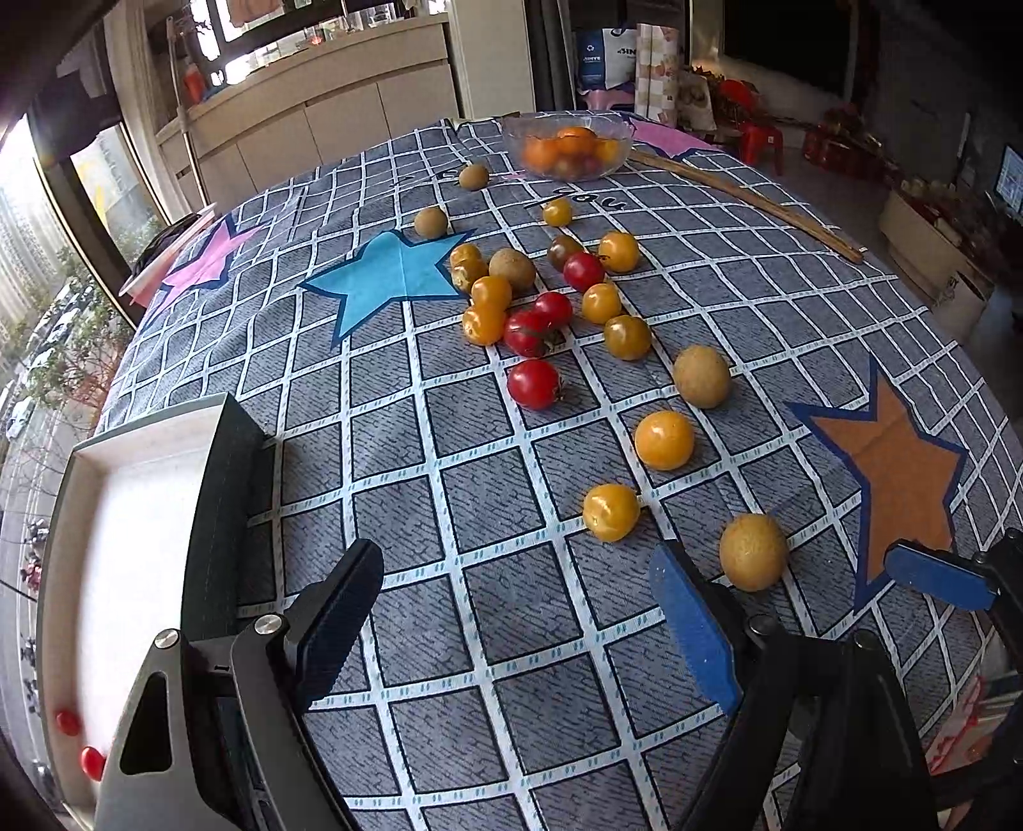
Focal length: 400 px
Q1. If the blue star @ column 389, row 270's image x-coordinate (increasing rightward) were mistakenly reported using the yellow cherry tomato @ column 609, row 506's, would the value be too small or too large?
A1. too large

Q2. In the image, which direction should the blue star be nudged to increase its distance from the yellow cherry tomato @ column 609, row 506, right or left?
A2. left

Q3. If this were one lens of a stereo pair, which would show the smaller disparity between left and right images: the blue star or the yellow cherry tomato @ column 609, row 506?
A3. the blue star

